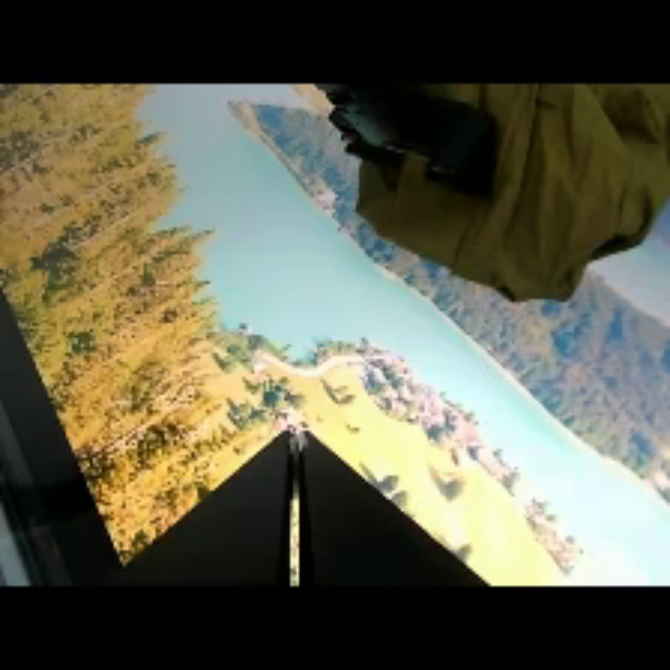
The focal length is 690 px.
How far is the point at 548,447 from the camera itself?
1.624 ft

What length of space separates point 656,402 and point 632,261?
127 mm

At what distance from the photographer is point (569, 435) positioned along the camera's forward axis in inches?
19.57

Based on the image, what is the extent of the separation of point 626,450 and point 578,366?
7.3cm

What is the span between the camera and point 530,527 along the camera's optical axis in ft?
1.529

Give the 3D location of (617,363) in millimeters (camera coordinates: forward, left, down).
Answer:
(527, -251, -6)

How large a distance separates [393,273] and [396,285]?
11 millimetres

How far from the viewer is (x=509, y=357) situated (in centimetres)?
53.1

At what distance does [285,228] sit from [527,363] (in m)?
0.223

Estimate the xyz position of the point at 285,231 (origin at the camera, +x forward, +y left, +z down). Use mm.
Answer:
(570, 4, -116)

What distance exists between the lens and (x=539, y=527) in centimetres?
46.6

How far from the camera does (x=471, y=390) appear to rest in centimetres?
51.9

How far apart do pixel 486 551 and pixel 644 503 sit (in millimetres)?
117

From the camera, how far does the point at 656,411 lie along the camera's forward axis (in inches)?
19.84

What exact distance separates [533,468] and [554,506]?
3.0cm

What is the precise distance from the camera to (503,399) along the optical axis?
0.515 metres

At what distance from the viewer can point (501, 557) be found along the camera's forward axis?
456 millimetres

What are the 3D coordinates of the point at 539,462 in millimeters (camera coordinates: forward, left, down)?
(490, -178, 65)
